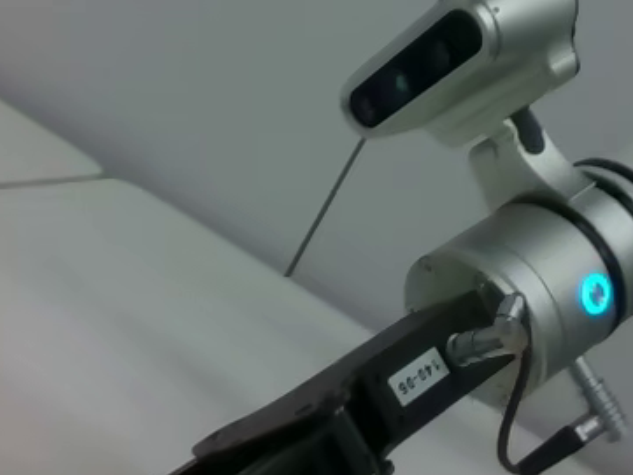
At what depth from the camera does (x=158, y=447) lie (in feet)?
1.618

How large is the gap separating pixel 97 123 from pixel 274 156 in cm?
15.8

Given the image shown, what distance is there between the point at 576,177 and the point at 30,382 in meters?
0.255

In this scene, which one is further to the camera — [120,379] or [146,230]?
[146,230]

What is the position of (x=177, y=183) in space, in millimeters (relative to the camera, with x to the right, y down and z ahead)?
(-116, -45, 888)

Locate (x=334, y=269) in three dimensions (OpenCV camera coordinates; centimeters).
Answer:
(1.4, 2.6, 86.9)

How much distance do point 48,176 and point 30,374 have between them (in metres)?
0.303

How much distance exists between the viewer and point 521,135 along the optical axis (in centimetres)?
42.8

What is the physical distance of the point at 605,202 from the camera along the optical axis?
42.7 cm

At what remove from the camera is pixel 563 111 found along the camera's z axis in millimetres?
815

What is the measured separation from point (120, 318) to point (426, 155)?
326mm

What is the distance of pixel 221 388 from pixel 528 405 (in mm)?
328

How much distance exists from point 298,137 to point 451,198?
0.131m

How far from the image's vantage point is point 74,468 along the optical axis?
17.37 inches

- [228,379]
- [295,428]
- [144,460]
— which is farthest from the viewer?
[228,379]

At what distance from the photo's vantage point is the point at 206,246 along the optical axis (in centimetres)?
81.4

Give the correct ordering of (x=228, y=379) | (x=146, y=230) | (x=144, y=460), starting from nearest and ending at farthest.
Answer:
(x=144, y=460) < (x=228, y=379) < (x=146, y=230)

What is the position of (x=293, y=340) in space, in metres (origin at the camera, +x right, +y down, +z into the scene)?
(-0.015, 0.069, 0.719)

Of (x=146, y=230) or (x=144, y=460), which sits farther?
(x=146, y=230)

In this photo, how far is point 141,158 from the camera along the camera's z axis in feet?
2.927

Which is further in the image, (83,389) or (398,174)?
(398,174)

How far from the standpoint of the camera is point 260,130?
866mm

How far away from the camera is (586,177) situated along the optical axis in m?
0.436
